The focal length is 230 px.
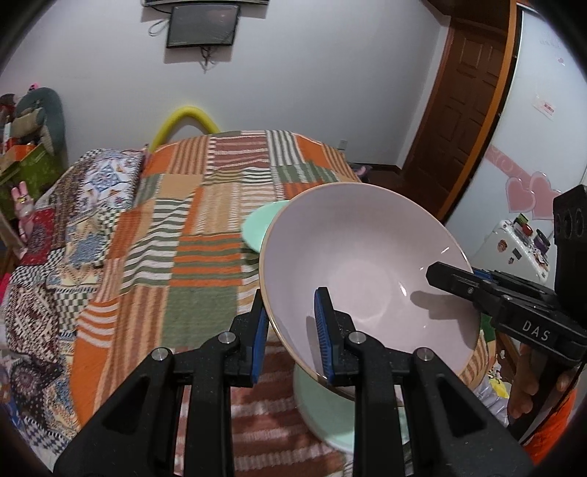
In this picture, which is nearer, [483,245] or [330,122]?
[483,245]

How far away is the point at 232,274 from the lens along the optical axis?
1.113ft

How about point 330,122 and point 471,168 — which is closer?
point 471,168

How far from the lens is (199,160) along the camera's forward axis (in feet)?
2.09

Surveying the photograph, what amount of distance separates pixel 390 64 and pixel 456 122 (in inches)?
30.78

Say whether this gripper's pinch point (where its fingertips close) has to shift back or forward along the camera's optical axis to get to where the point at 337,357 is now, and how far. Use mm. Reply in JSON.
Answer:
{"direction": "back", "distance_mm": 61}

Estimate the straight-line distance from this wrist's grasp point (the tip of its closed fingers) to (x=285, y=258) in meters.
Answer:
0.02

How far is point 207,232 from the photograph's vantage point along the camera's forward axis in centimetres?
39.7

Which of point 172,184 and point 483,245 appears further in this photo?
point 483,245

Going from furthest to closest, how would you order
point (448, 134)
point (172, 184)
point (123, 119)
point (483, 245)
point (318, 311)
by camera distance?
1. point (448, 134)
2. point (123, 119)
3. point (483, 245)
4. point (172, 184)
5. point (318, 311)

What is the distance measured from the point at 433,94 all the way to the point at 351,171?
181.6 centimetres

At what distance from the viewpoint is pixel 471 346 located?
3.78 inches

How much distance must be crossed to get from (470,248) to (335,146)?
135.6 cm

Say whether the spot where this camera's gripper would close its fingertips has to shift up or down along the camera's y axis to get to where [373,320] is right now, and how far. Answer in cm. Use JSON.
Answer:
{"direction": "down", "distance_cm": 2.7}

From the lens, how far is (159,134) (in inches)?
44.55

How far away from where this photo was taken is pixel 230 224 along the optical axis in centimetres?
41.9

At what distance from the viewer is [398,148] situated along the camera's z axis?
2147 mm

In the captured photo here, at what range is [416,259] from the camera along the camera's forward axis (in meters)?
0.17

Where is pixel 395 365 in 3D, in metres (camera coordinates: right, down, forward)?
(0.036, 0.045, 0.064)

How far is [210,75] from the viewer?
104.3 cm

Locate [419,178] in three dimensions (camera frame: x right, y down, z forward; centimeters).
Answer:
(129.1, -60.1, 201.8)

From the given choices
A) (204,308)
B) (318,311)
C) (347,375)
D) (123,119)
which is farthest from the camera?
(123,119)

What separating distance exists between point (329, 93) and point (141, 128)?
134.6cm

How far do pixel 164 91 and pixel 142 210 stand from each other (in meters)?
1.04

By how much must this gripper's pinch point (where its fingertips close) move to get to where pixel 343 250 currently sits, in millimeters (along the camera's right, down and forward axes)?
(38, -24, 38)

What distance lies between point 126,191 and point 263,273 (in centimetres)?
64.7

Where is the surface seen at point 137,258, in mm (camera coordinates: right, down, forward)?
(-286, 40, 339)
